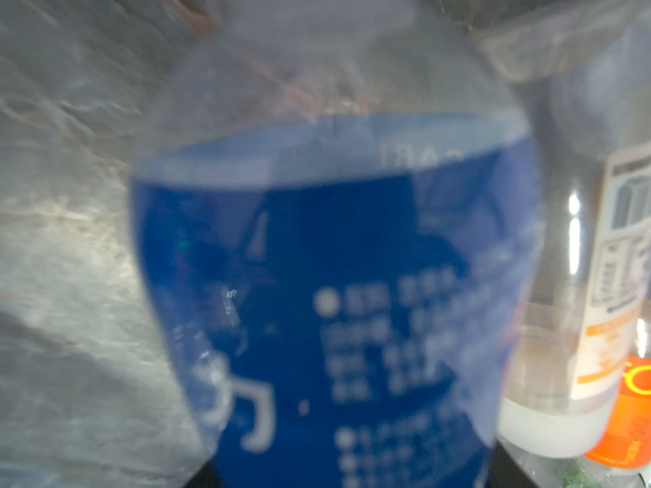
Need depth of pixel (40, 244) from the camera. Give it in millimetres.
78
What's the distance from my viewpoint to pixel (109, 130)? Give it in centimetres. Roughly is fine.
7
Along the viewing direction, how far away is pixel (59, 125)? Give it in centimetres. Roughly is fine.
7
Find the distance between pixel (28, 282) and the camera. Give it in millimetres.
80
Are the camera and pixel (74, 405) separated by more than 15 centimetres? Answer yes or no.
no
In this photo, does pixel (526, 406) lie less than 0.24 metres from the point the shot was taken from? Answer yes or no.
yes
